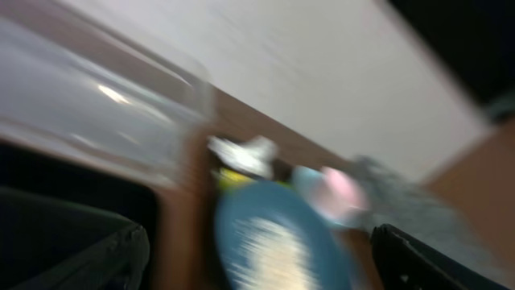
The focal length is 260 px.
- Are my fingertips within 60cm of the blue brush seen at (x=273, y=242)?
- Yes
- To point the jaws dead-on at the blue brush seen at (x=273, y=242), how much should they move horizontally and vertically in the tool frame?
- Right 2.0cm / down 19.9cm
